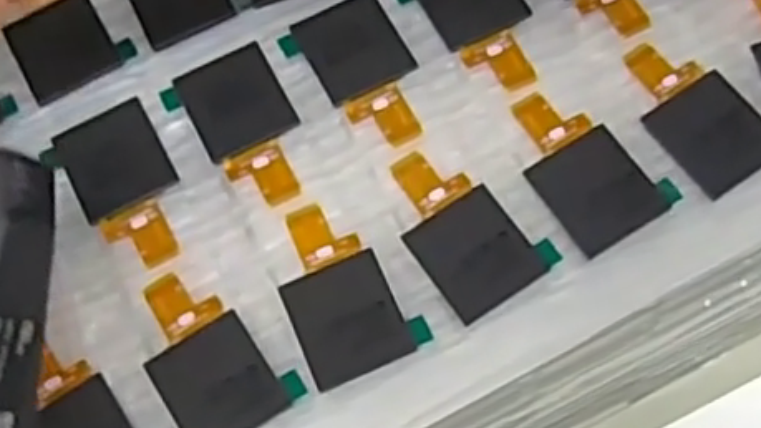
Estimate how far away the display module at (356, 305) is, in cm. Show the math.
Endpoints: (331, 237), (389, 364)
Real span ≈ 3.8 cm
Span in pixels = sqrt((389 - 331)^2 + (364 - 237)^2) = 140 px
Focal length ≈ 1000 px
Distance = focal length * real span / span in pixels = 1000 * 3.8 / 140 = 27.1 cm
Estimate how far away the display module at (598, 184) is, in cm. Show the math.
Endpoints: (559, 143), (630, 236)
Real span ≈ 3.3 cm
Span in pixels = sqrt((630 - 559)^2 + (236 - 143)^2) = 117 px
Distance = focal length * real span / span in pixels = 1000 * 3.3 / 117 = 28.2 cm
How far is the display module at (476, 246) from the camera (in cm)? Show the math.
Endpoints: (444, 202), (513, 297)
Real span ≈ 3.2 cm
Span in pixels = sqrt((513 - 444)^2 + (297 - 202)^2) = 117 px
Distance = focal length * real span / span in pixels = 1000 * 3.2 / 117 = 27.4 cm
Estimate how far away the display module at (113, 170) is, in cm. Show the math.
Endpoints: (70, 188), (159, 138)
Real span ≈ 2.9 cm
Span in pixels = sqrt((159 - 70)^2 + (188 - 138)^2) = 102 px
Distance = focal length * real span / span in pixels = 1000 * 2.9 / 102 = 28.4 cm
